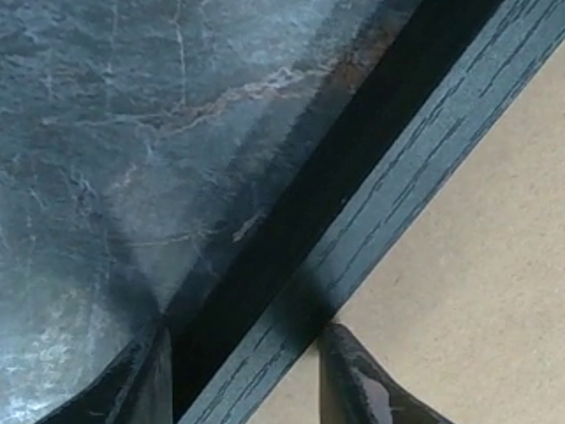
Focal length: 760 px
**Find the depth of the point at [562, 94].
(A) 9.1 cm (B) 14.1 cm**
B

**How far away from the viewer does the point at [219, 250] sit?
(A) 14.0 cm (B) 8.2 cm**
A

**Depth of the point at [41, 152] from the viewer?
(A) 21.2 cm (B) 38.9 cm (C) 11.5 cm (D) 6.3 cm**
C

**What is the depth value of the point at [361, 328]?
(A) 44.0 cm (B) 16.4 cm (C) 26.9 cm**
B

